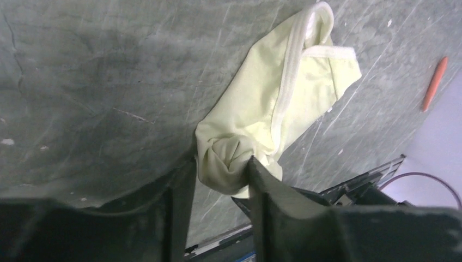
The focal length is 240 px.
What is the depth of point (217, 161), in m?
0.135
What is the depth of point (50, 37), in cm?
8.0
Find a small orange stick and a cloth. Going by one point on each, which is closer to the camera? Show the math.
Small orange stick: pixel (440, 69), depth ~ 38.9 cm
Cloth: pixel (297, 73), depth ~ 15.1 cm
Comparison: 15.1 < 38.9
Closer to the camera: cloth
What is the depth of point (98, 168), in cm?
11.5
